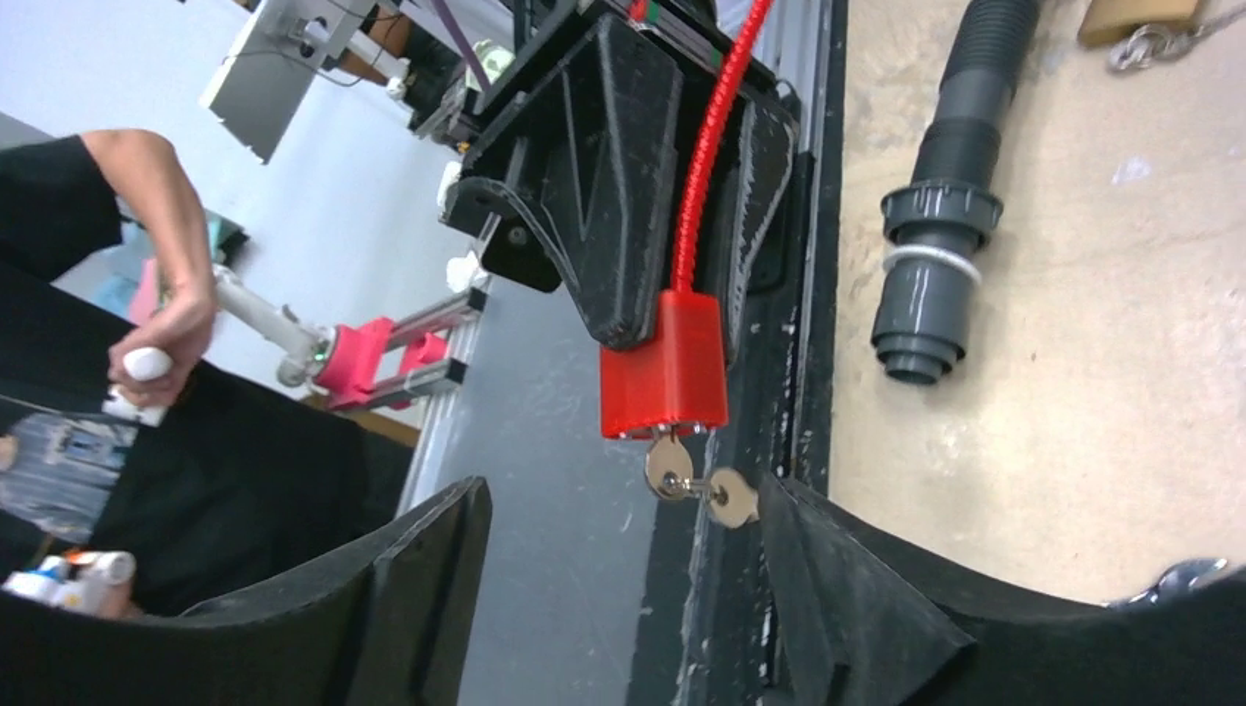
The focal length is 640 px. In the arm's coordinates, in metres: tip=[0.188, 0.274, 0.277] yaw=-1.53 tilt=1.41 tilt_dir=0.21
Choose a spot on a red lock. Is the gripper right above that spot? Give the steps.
Red lock: at (663, 378)
Where the gripper would land: (644, 480)
Gap right in the picture: about 0.017 m
Gap up in the picture: about 0.016 m
Picture right, in the arm's axes = (cos(yaw), sin(yaw)) = (cos(-1.53), sin(-1.53)) = (0.041, -0.999)
Picture up, in the arm's axes = (-sin(yaw), cos(yaw)) = (0.999, 0.041)
Move = gap right * picture right + gap up * picture up = 0.017 * (0.041, -0.999) + 0.016 * (0.999, 0.041) = (0.017, -0.016) m
Goal = tip + move = (0.188, 0.274) + (0.017, -0.016) = (0.205, 0.258) m
Length of the move = sqrt(0.017^2 + (-0.016)^2) = 0.023 m
Lined up (within 0.02 m)? 0.023 >= 0.02, so no
